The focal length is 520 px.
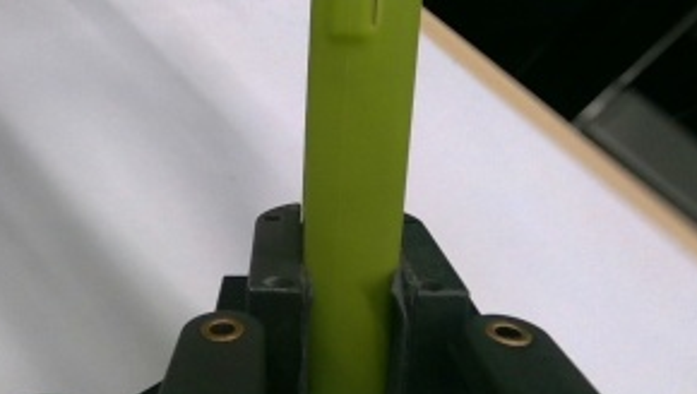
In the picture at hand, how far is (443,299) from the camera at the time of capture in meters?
0.074

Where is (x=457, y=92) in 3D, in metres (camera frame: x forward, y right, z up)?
(0.377, 0.074, 0.072)

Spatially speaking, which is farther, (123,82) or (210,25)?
(210,25)

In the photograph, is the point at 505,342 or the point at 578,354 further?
the point at 578,354

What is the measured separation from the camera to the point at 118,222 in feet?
0.606

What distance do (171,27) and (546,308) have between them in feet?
0.793

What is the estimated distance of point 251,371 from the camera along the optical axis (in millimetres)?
59

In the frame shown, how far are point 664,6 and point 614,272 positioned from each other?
1151 millimetres

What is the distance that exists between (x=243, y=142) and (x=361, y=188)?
178 mm

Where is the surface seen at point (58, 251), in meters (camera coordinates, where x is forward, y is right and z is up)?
(0.167, -0.099, -0.018)

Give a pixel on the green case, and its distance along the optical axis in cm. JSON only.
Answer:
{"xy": [356, 150], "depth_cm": 7.4}

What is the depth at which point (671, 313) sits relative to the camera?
1.035ft

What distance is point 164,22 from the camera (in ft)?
0.900

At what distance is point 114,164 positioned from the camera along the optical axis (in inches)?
7.89

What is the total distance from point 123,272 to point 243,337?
0.126 metres

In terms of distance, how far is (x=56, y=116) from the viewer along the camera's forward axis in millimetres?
202

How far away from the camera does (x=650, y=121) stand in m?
1.536

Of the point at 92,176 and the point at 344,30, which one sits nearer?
the point at 344,30
